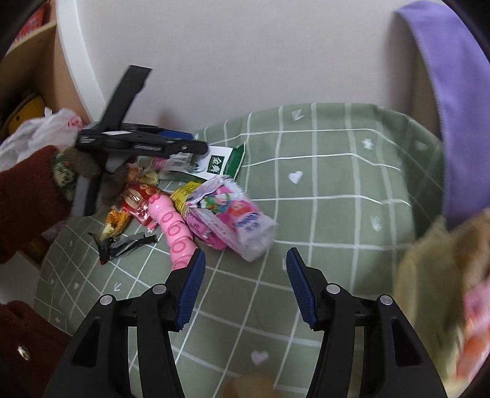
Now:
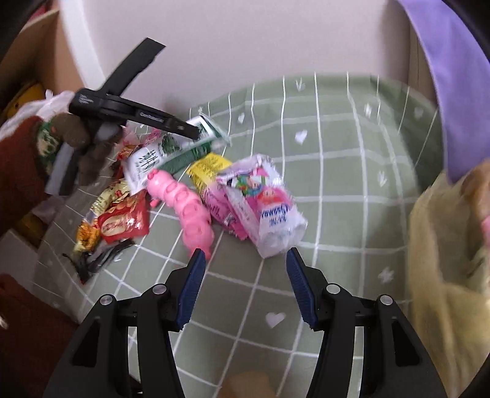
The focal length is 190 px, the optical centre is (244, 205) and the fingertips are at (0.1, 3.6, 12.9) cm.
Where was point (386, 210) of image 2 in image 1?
[376, 256]
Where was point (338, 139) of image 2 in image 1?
[334, 179]
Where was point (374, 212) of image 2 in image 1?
[364, 258]
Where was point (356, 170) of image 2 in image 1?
[350, 214]
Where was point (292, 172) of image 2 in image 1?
[285, 212]
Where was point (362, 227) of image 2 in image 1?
[350, 276]
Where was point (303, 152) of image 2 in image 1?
[297, 192]
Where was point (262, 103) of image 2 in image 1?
[258, 137]
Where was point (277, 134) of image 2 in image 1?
[271, 170]
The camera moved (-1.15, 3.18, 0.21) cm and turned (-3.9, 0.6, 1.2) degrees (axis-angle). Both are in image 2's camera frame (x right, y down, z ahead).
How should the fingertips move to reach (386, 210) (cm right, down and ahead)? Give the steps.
Match in image 1: (376, 256)
Lens distortion: too large to triangulate
Depth by eye: about 14.8 cm
Right of the camera: about 13.8 cm
Down from the camera: about 0.5 cm
Offset = (right, down, depth) - fingertips = (13.8, 0.5, 14.8) - (0.1, 3.6, 12.9) = (13.7, -3.1, 1.9) cm
Would the fingertips close on that exact spot? no
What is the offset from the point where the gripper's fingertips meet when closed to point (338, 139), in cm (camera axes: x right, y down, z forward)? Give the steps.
Match in image 1: (334, 179)
Lens distortion: too large to triangulate
Depth by eye: about 18.3 cm
Right of the camera: about 10.4 cm
Down from the camera: about -7.3 cm
Offset = (right, down, depth) - fingertips = (10.4, -7.3, 18.3) - (0.1, 3.6, 12.9) = (10.3, -10.9, 5.4) cm
Would the fingertips close on that exact spot? no
